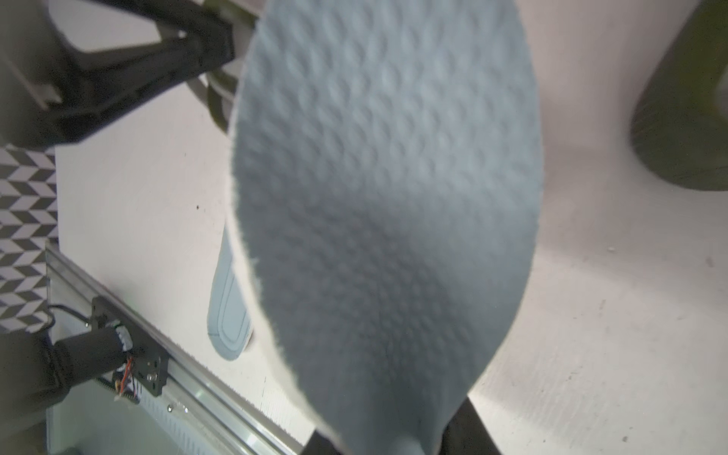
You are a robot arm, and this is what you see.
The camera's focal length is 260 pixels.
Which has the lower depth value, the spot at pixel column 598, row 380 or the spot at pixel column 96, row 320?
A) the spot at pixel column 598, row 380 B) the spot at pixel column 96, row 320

A

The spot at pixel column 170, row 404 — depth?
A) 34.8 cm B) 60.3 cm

A

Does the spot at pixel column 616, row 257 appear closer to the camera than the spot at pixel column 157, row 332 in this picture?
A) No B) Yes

B

